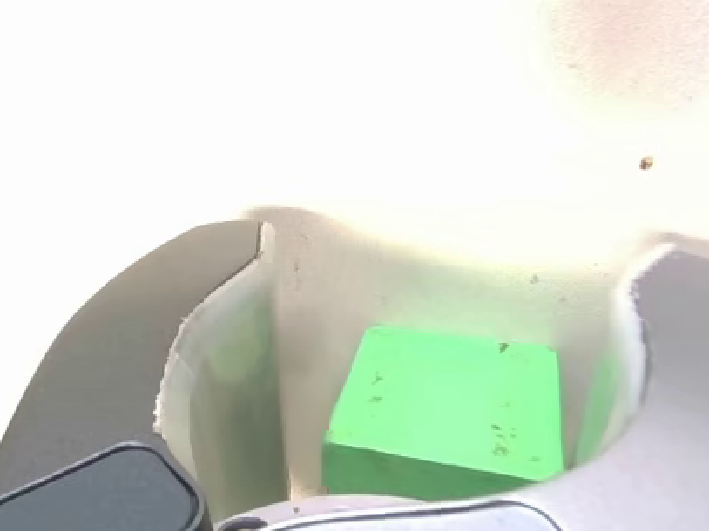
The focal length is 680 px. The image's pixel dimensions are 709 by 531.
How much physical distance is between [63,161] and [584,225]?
110 mm

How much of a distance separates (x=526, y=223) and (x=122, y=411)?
0.278ft

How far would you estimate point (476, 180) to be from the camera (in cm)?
13.0

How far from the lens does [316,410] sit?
158mm

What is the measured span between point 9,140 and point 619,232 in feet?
0.428

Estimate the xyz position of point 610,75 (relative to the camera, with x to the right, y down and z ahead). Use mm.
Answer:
(41, -31, 118)

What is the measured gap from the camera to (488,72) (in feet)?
0.398

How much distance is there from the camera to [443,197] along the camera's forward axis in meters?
0.133

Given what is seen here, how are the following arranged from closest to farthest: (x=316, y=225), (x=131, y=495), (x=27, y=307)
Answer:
(x=131, y=495)
(x=316, y=225)
(x=27, y=307)

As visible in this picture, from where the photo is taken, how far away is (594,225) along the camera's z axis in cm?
12.9

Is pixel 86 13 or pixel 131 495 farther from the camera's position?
pixel 86 13

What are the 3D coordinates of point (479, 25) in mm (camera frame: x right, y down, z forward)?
(21, -40, 118)

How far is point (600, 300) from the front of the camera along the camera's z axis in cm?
13.5

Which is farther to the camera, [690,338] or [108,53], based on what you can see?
[108,53]

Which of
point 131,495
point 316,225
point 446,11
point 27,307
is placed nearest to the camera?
point 131,495

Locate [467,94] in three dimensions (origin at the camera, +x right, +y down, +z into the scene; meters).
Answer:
(0.019, -0.030, 0.124)

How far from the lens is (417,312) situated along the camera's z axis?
0.473 feet

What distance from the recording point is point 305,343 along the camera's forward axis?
0.151 m

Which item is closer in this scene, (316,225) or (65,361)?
(65,361)

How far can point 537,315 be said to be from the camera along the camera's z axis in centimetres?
13.9

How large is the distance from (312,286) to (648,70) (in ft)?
0.239

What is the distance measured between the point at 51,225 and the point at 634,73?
0.415ft
